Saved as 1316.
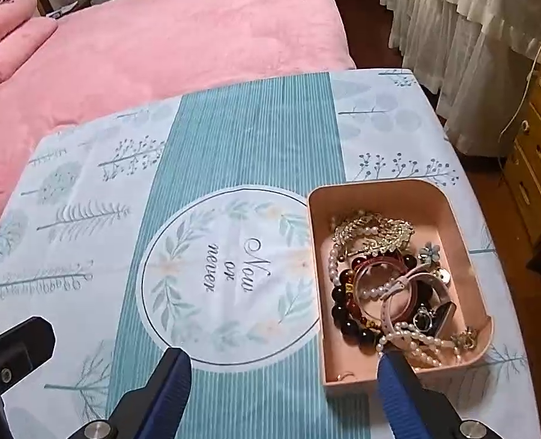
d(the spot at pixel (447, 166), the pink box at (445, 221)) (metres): 0.107
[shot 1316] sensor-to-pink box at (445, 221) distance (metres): 0.317
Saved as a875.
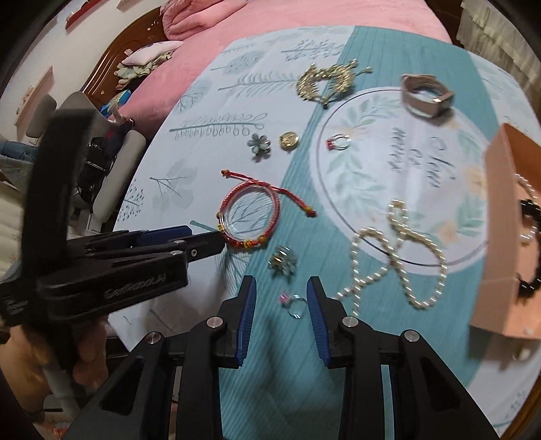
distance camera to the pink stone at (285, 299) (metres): 0.157
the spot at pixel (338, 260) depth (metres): 0.151
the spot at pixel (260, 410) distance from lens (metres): 0.136
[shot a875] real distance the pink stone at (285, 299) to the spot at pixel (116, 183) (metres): 1.012
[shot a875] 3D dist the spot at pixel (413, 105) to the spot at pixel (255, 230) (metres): 0.208
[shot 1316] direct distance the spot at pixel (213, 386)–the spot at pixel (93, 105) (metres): 0.881
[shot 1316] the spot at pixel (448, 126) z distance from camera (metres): 1.186
